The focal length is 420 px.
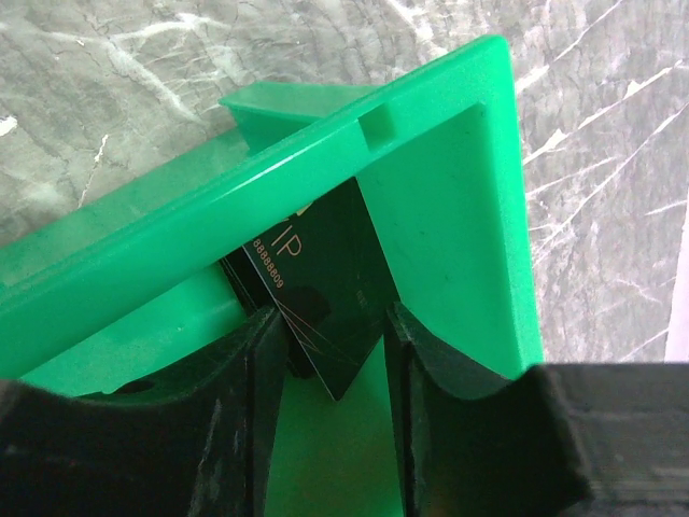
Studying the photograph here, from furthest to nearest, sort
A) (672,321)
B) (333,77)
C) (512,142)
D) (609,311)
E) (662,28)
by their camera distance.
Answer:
(672,321) > (609,311) > (662,28) > (333,77) > (512,142)

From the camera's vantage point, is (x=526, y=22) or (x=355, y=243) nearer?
(x=355, y=243)

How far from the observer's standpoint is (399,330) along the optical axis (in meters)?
0.110

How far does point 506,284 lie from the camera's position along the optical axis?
0.115 meters

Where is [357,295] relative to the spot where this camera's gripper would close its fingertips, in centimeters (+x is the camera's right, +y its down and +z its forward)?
(0.5, -0.1, 1.9)

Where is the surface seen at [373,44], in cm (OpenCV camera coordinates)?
(0.8, -7.8, 15.5)

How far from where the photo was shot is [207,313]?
15.4 centimetres

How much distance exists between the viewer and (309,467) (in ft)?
0.489

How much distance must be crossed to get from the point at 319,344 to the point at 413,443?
88 millimetres

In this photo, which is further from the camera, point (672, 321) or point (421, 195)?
point (672, 321)

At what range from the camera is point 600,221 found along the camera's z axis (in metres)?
0.284

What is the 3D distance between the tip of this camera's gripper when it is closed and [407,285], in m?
0.033

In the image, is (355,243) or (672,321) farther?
(672,321)

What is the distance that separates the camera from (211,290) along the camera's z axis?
15.1 cm

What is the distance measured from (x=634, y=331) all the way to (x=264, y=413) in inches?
15.41

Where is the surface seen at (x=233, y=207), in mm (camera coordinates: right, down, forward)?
(-19, -8, 66)

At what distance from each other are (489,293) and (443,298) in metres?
0.029

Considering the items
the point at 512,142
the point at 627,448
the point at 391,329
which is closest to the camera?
the point at 627,448

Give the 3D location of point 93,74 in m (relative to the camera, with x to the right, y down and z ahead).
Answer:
(-0.071, -0.049, 0.114)

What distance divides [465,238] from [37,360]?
9.8 cm

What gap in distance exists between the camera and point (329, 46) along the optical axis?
0.147 m

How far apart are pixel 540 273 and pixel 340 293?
0.527 feet

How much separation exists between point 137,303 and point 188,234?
0.51 inches

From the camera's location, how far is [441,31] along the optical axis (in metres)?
0.169

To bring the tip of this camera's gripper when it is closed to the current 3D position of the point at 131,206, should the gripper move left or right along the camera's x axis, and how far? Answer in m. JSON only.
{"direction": "left", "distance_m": 0.055}

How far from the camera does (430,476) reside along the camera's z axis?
67 mm

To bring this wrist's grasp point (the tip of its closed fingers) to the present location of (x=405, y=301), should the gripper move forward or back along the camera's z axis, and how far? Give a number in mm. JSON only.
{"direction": "forward", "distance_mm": 31}
